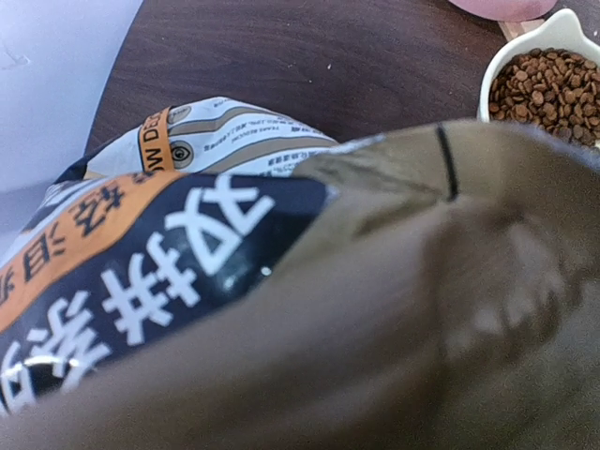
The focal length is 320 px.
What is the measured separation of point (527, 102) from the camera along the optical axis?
16.2 centimetres

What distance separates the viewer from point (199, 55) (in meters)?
0.32

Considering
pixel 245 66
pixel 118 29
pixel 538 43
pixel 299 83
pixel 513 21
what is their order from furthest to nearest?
pixel 118 29 > pixel 245 66 > pixel 299 83 > pixel 513 21 > pixel 538 43

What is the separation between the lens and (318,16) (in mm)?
262

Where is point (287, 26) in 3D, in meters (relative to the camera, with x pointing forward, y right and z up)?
(0.275, -0.017, 0.194)

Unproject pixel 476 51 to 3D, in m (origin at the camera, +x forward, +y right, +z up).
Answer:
(0.207, 0.140, 0.140)

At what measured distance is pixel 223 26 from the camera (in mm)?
307

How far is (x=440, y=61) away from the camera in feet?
0.72

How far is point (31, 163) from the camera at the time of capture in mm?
384

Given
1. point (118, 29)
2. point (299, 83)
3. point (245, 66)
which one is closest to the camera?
point (299, 83)

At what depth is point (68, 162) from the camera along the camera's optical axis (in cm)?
44.2

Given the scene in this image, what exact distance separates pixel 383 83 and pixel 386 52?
0.099 ft

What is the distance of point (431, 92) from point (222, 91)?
8.08 inches

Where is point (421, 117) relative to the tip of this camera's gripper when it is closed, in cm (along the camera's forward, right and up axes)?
(13.7, 9.0, 13.7)

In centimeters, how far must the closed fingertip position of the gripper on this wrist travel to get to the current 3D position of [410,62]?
24.8

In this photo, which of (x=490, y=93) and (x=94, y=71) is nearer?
(x=490, y=93)

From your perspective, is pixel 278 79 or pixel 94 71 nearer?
pixel 278 79

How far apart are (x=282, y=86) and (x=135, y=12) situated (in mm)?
368

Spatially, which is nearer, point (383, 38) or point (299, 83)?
point (383, 38)

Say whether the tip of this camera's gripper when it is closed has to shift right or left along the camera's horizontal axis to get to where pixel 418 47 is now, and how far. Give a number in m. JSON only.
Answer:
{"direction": "right", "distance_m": 0.094}

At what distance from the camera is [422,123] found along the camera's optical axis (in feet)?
0.75

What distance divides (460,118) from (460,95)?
0.02 m

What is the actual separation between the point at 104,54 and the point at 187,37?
218 millimetres

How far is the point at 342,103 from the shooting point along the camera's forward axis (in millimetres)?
254

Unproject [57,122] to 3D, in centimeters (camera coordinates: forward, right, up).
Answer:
(39.8, -40.8, 16.6)

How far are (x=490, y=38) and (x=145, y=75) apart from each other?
0.40 metres
